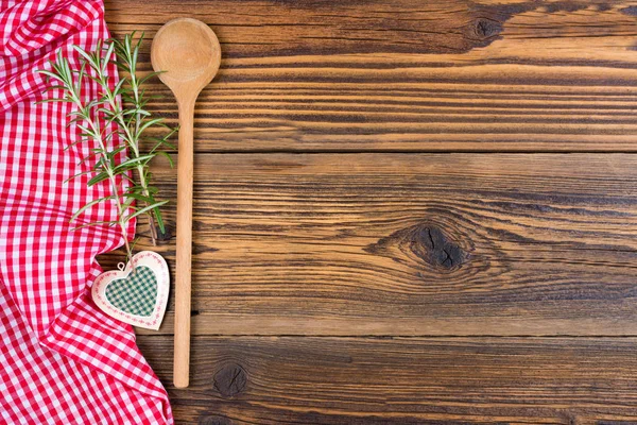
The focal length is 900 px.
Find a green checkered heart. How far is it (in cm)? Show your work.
Pixel: (135, 292)
Opposite edges: (110, 303), (156, 282)
Apparent size = √((156 - 110)² + (303 - 282)²) = 51 px
Actual size ≈ 4.1 cm
Depth = focal length × actual size / apparent size = 900 × 4.1 / 51 = 72.4 cm
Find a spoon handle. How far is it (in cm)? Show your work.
Pixel: (184, 243)
Opposite edges: (179, 386), (186, 103)
Apparent size = √((186 - 179)² + (386 - 103)²) = 283 px
Actual size ≈ 23.0 cm
Depth = focal length × actual size / apparent size = 900 × 23.0 / 283 = 73.1 cm
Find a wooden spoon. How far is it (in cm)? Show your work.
Pixel: (186, 82)
Opposite edges: (183, 385), (186, 18)
Apparent size = √((186 - 183)² + (385 - 18)²) = 367 px
Actual size ≈ 30.0 cm
Depth = focal length × actual size / apparent size = 900 × 30.0 / 367 = 73.6 cm
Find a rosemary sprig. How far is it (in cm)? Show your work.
Pixel: (115, 131)
Opposite edges: (98, 44), (132, 256)
Apparent size = √((132 - 98)² + (256 - 44)²) = 215 px
Actual size ≈ 17.4 cm
Depth = focal length × actual size / apparent size = 900 × 17.4 / 215 = 72.8 cm
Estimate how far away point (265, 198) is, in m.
0.75
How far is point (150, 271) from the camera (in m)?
0.74
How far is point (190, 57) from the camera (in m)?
0.74
